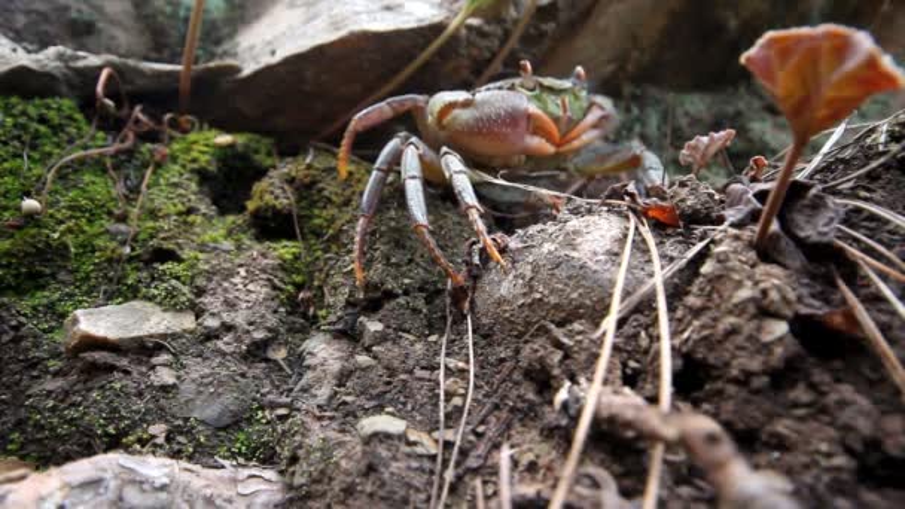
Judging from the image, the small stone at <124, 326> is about 0.029 m long.
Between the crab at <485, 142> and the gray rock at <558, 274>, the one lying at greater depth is the crab.
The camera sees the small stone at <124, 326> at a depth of 0.159 m.
